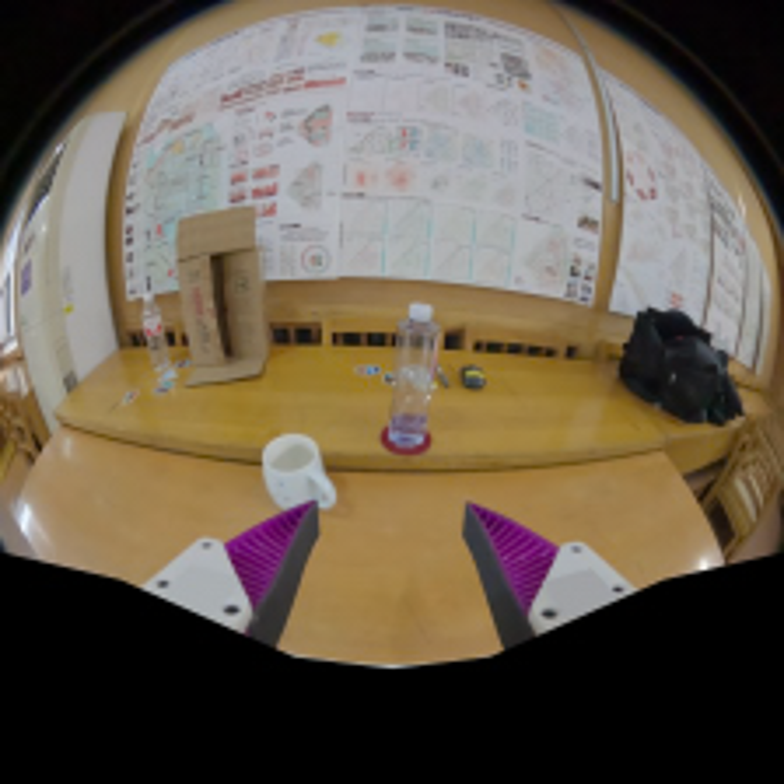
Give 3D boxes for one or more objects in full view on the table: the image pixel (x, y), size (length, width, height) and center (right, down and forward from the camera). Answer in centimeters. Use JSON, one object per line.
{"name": "white mug", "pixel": [292, 467], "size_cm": [10.1, 9.5, 9.6], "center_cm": [-13.8, 13.5, 42.9]}

